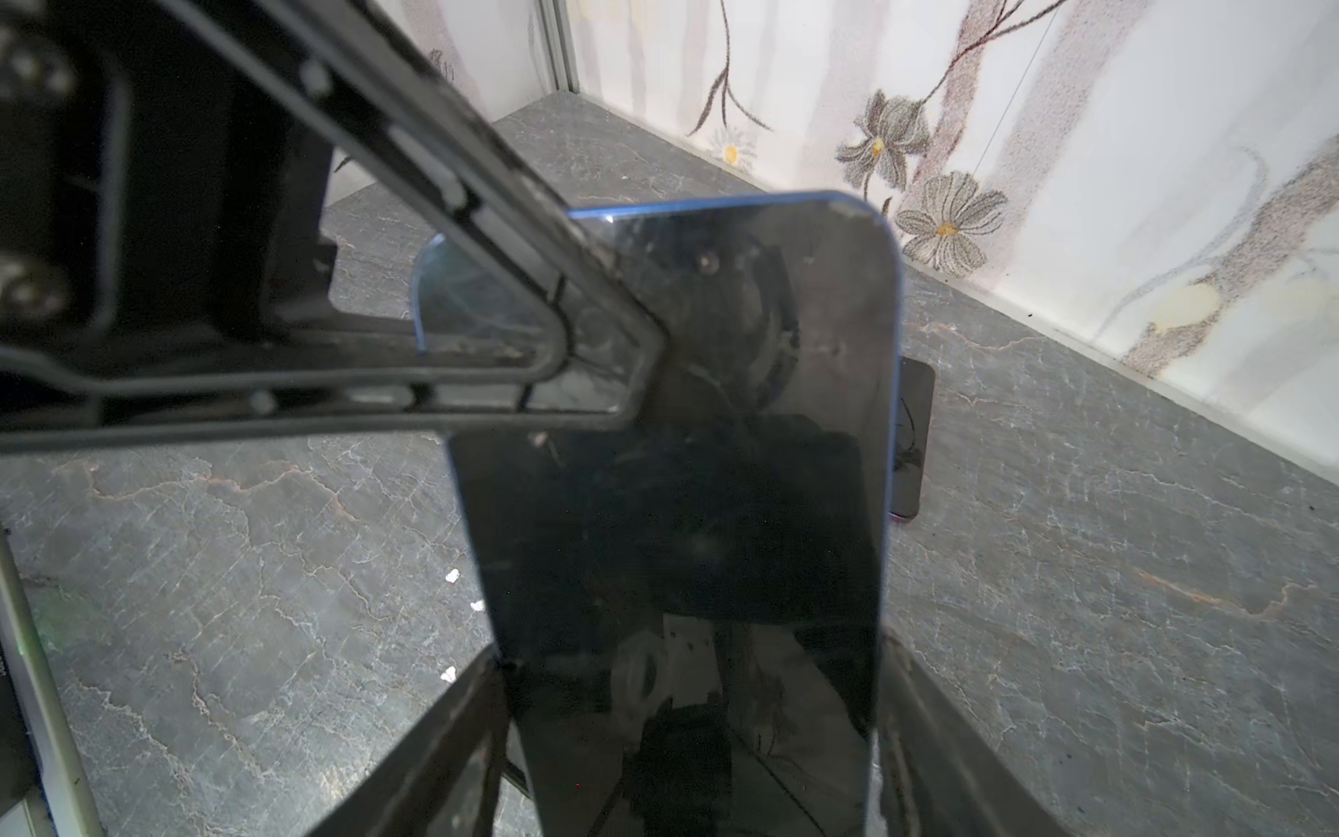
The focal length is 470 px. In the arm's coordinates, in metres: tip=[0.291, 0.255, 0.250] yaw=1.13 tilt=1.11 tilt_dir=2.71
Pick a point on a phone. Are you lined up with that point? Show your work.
Phone: at (681, 508)
Where the gripper would land if lowered straight down: (681, 672)
Gap right in the picture ≈ 0.000 m
Gap up in the picture ≈ 0.019 m
Picture right, in the arm's axes = (cos(yaw), sin(yaw)) = (cos(1.13), sin(1.13)) = (0.427, 0.904)
Picture up, in the arm's axes = (-sin(yaw), cos(yaw)) = (-0.904, 0.427)
Move = gap right × picture right + gap up × picture up = 0.000 × (0.427, 0.904) + 0.019 × (-0.904, 0.427) = (-0.017, 0.008) m
New position = tip + move = (0.291, 0.255) + (-0.017, 0.008) = (0.274, 0.263) m
Length of the move = √((-0.017)² + 0.008²) = 0.019 m
Lined up (within 0.02 m)? 0.019 < 0.02, so yes
